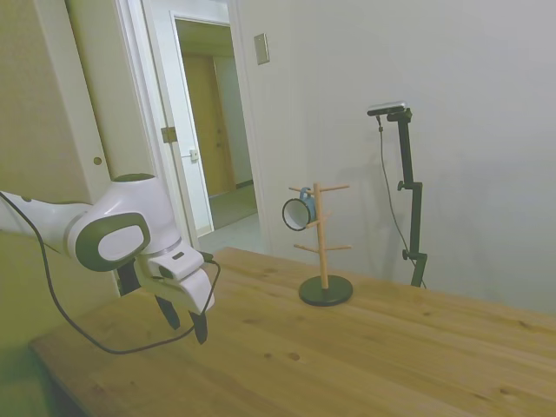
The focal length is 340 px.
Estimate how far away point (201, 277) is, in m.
0.602
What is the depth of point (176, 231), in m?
0.621
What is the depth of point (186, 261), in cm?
59.3
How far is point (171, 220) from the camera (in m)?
0.601
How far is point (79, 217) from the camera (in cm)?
52.9
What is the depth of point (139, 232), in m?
0.538
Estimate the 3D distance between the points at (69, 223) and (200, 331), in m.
0.307
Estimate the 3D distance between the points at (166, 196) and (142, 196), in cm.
4.6
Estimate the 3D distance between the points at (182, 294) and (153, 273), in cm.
6.5
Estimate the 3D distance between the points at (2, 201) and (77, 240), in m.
0.120
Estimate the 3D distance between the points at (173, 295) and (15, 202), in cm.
29.3
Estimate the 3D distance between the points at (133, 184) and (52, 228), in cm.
15.0
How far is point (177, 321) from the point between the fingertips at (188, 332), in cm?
4.1
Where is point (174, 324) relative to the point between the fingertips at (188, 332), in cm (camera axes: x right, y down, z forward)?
-3.6, -1.1, 1.6
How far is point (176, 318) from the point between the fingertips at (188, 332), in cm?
4.4
